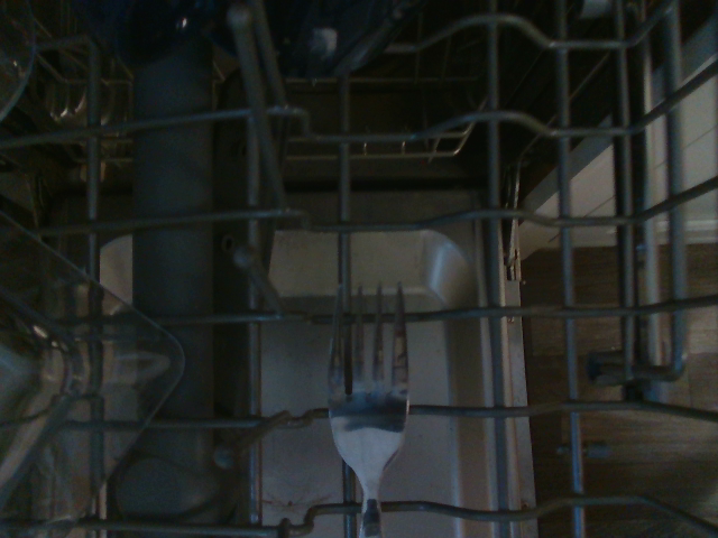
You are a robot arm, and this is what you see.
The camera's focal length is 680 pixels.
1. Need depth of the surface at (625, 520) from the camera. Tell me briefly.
The surface at (625, 520) sits 0.956 m from the camera.
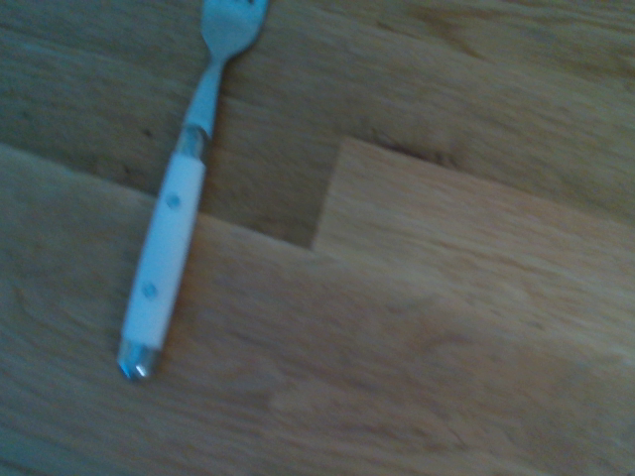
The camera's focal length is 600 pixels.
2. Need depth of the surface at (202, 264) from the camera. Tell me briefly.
The surface at (202, 264) sits 0.245 m from the camera.
